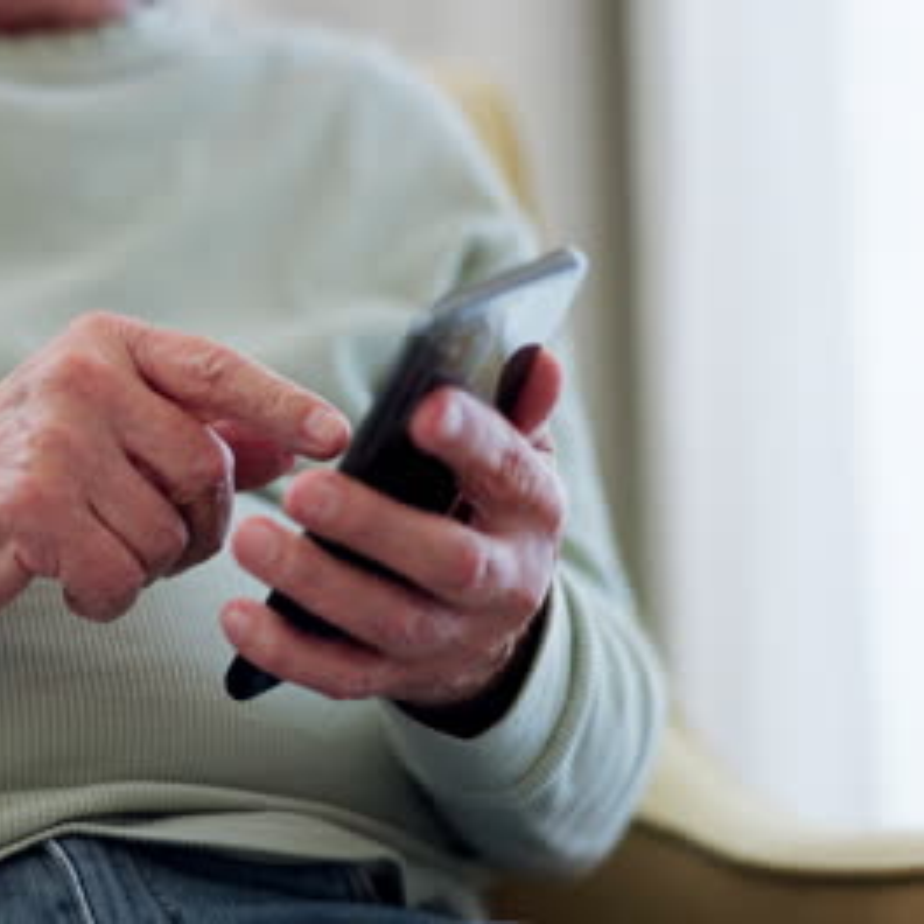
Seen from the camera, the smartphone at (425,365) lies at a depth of 31.6 inches.
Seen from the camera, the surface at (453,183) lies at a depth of 45.6 inches.
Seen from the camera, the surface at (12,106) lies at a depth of 44.6 inches.
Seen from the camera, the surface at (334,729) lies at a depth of 39.3 inches.
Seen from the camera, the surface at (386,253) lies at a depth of 44.6 inches.
